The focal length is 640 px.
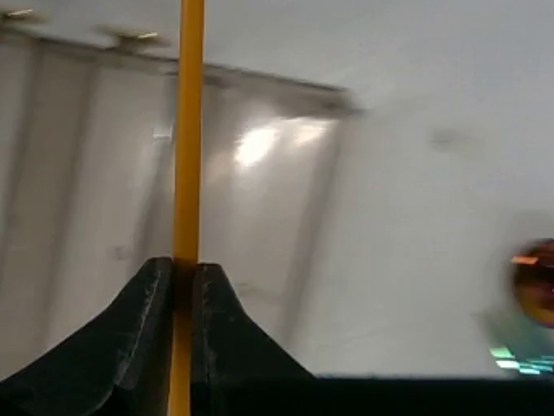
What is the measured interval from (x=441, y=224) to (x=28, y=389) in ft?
0.909

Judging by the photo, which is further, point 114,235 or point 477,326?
point 114,235

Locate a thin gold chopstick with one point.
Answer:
(195, 47)

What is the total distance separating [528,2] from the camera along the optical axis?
0.313 meters

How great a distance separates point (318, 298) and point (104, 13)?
0.670ft

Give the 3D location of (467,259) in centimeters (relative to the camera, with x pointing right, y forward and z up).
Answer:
(9.3, 32.3, -2.5)

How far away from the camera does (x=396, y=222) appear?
330 millimetres

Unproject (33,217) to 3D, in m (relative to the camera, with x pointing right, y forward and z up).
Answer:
(-0.149, 0.374, -0.006)

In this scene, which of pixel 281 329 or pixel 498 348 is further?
pixel 281 329

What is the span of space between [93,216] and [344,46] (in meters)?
0.171

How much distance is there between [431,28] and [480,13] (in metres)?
0.023

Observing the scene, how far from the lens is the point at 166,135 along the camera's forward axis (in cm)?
35.4

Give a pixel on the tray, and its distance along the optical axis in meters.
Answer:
(264, 193), 0.343 meters

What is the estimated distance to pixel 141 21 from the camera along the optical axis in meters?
0.356

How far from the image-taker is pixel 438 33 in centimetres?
32.2

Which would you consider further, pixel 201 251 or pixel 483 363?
pixel 201 251

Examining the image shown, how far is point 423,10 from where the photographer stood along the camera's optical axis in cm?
32.3

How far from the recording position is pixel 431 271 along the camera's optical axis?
327 millimetres

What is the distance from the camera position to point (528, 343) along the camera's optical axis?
0.317 metres
